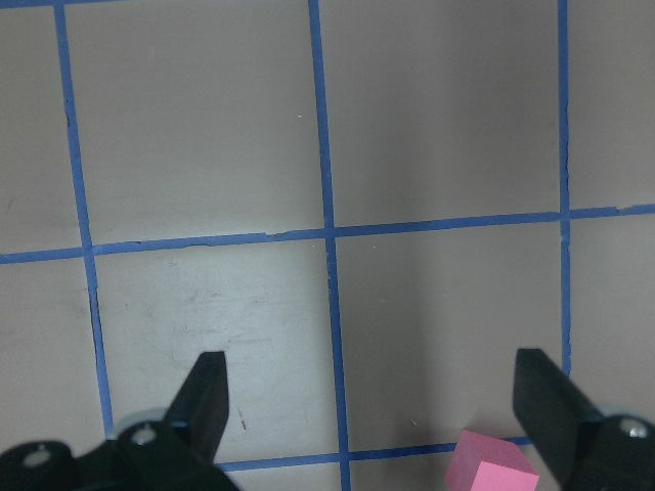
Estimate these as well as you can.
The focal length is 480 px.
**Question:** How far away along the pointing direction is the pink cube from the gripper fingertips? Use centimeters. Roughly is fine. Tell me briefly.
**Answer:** Looks like 25 cm.

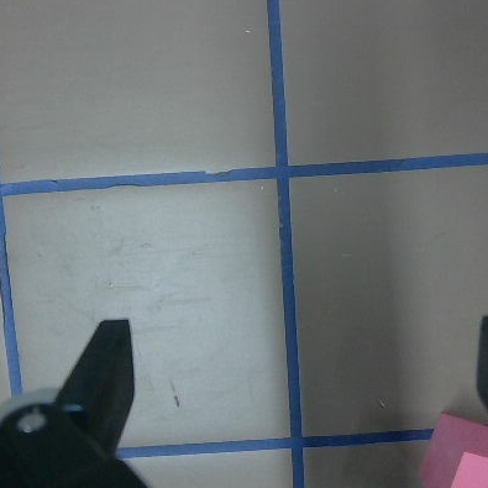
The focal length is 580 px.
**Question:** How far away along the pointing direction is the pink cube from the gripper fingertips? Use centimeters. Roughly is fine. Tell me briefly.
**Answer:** Looks like 24 cm.

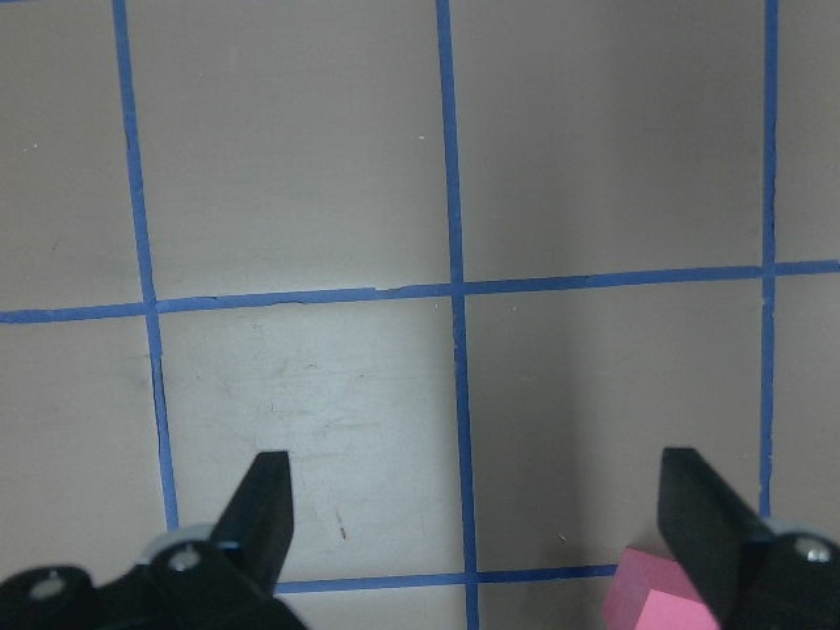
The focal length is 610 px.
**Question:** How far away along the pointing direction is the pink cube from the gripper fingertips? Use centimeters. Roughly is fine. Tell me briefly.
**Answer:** Looks like 24 cm.

